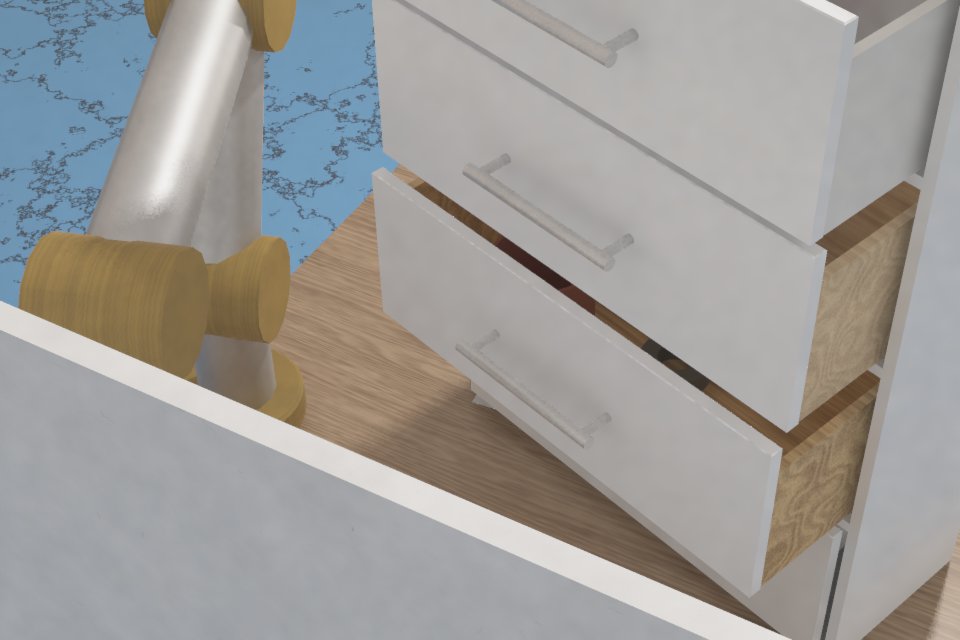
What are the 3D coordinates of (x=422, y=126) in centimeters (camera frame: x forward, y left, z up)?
(125.9, 4.5, 15.1)

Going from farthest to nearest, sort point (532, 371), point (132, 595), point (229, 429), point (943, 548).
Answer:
point (943, 548) → point (532, 371) → point (132, 595) → point (229, 429)

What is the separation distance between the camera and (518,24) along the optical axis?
1.086 m

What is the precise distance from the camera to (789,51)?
0.903m

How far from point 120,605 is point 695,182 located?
1.640ft

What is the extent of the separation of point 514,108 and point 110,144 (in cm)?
230.3

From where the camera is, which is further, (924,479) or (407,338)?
(407,338)

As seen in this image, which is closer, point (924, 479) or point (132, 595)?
point (132, 595)

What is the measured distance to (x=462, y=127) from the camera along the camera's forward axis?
3.987ft

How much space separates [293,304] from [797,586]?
647 millimetres

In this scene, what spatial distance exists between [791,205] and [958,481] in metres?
0.484

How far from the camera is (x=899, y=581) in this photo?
1.376 meters

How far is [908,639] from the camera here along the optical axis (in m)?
1.386

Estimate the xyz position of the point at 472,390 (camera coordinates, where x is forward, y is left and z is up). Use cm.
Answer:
(159.7, 0.7, -7.0)

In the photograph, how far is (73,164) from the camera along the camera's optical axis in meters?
3.259

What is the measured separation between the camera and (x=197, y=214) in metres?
1.228

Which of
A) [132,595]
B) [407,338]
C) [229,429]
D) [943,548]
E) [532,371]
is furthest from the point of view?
[407,338]

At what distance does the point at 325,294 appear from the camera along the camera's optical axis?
5.659 feet

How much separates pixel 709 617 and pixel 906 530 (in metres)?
0.555

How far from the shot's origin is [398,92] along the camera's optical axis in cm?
126.2

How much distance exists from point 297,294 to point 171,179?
1.729ft

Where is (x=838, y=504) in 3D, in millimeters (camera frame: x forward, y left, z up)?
(1230, -274, -141)
